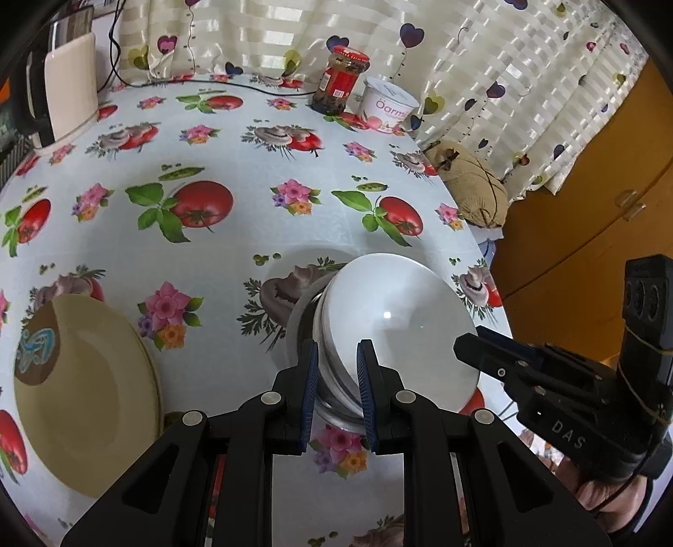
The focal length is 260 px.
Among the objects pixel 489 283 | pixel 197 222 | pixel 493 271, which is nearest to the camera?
pixel 197 222

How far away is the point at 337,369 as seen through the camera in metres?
0.130

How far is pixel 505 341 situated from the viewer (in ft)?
0.482

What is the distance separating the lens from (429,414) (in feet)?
0.224

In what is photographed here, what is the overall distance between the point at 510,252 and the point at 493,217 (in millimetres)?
388

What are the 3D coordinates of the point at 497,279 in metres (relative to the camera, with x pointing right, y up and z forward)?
(0.689, 0.014, 0.938)

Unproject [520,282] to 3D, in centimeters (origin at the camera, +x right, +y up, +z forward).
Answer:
(74.0, 0.0, 83.7)

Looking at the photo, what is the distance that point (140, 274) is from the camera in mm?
177

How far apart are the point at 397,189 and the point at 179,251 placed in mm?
298

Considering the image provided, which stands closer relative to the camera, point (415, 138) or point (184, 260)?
point (184, 260)

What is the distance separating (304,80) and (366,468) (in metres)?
0.672

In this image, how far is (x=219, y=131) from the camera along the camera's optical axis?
28.9 cm

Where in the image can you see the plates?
[84, 391]

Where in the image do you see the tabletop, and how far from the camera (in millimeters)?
(253, 236), 234 millimeters

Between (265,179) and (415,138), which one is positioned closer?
(265,179)

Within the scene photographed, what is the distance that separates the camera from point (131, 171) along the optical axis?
21.3cm

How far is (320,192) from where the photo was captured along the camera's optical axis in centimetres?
29.4

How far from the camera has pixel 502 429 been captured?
0.182ft

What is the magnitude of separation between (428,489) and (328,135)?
17.04 inches
